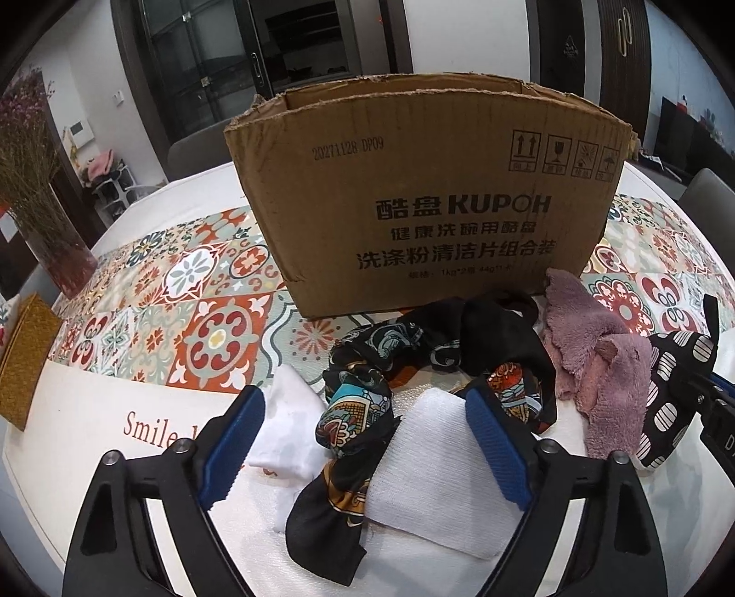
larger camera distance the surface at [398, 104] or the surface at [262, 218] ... The surface at [262, 218].
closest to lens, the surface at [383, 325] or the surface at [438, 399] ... The surface at [438, 399].
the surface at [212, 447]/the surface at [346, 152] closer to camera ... The surface at [212, 447].
